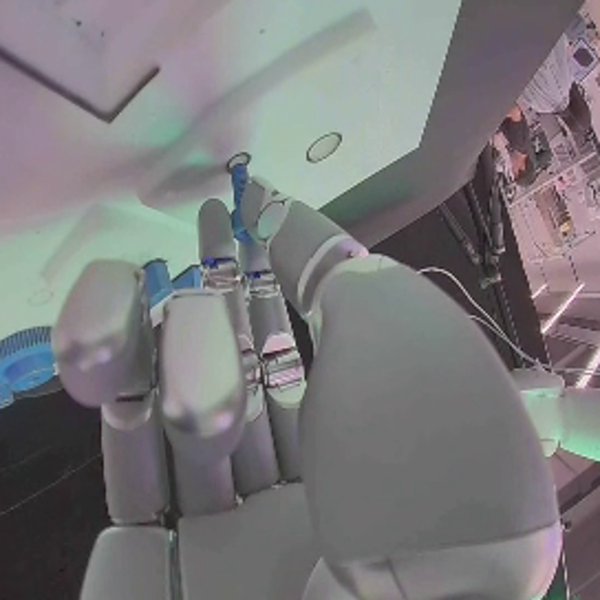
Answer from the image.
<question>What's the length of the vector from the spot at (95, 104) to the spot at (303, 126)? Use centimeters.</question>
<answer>It comes to 9.9 centimeters.</answer>
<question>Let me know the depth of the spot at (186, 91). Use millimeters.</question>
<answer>86 millimeters or so.</answer>
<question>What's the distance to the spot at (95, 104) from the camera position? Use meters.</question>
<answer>It's about 0.055 meters away.</answer>
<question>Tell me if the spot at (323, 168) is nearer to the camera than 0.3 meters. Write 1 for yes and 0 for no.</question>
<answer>1</answer>
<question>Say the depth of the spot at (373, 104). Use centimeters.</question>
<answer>Around 14.8 centimeters.</answer>
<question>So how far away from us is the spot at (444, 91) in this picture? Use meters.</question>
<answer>It's about 0.171 meters away.</answer>
